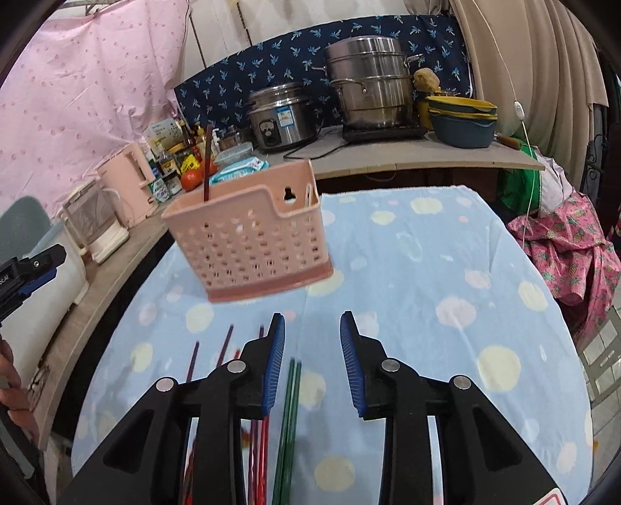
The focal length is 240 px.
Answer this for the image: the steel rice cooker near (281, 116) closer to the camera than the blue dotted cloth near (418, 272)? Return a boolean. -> False
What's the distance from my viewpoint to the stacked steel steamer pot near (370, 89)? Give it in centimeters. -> Approximately 56.9 cm.
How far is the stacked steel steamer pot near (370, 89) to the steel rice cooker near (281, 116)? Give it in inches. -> Approximately 13.1 in.
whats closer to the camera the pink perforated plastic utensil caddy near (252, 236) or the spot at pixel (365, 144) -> The pink perforated plastic utensil caddy near (252, 236).
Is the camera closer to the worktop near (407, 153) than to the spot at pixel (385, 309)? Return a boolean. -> False
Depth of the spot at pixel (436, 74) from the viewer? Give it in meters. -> Approximately 0.677 m.
